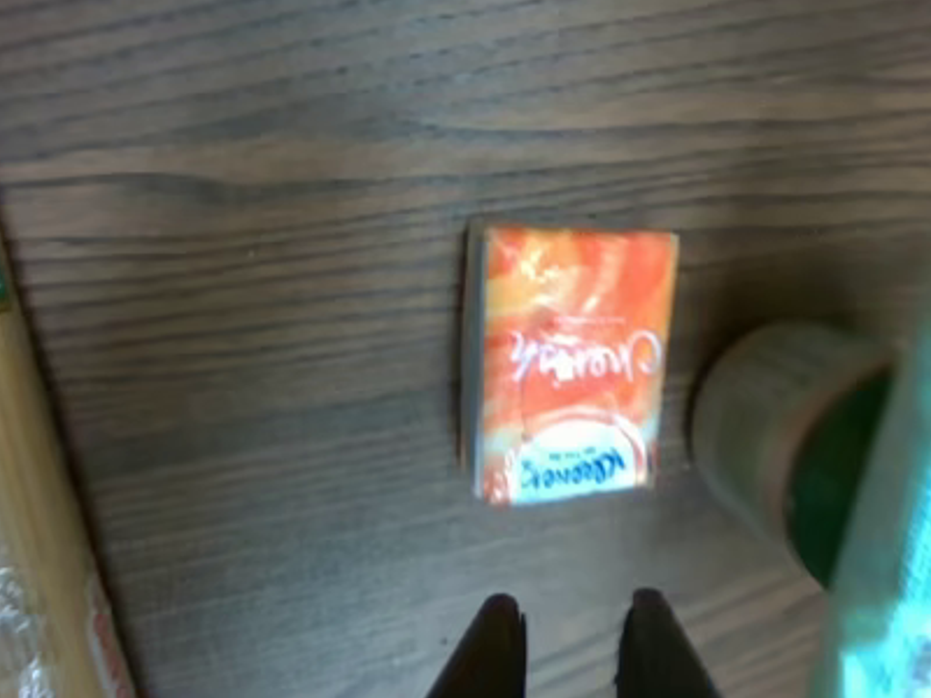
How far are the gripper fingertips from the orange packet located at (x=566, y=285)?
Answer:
~11.2 cm
